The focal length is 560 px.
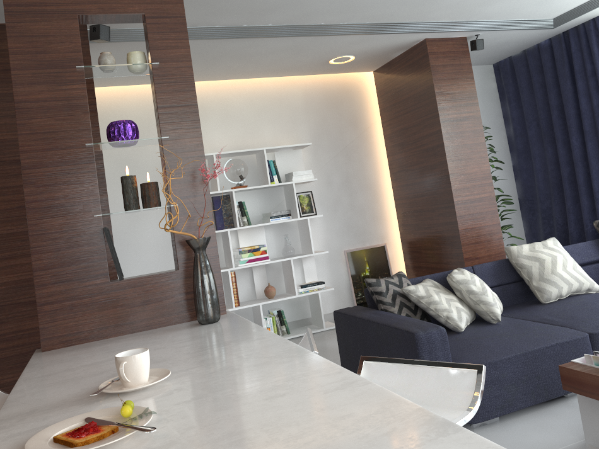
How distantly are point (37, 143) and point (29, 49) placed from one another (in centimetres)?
39

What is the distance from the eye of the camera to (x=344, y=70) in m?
5.68

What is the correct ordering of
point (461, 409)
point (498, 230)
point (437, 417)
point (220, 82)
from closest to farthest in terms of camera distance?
point (437, 417)
point (461, 409)
point (498, 230)
point (220, 82)

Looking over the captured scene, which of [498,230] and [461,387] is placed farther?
[498,230]

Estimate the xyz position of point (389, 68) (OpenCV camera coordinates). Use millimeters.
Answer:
(930, -1603, 5596)

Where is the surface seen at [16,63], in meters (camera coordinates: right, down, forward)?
(-1.14, -0.64, 2.17)

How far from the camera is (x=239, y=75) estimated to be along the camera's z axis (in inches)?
207

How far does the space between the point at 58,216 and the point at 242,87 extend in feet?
11.9

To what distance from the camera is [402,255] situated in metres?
6.10

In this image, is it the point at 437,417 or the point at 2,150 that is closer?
the point at 437,417

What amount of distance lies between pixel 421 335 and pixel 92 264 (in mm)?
1524

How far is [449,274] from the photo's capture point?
11.4 feet

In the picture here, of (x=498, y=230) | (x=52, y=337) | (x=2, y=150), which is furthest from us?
(x=498, y=230)

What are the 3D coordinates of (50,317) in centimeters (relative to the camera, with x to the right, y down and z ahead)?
(-97, 36, 220)

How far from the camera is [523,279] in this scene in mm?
3970

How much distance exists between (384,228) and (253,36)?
2.69 metres

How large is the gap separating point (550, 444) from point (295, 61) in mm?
3734

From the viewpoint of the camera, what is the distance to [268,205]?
560 cm

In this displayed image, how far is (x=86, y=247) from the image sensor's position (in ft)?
7.38

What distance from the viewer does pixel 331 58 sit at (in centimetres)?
517

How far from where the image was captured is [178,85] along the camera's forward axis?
239 cm

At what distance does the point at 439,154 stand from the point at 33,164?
3.72 metres
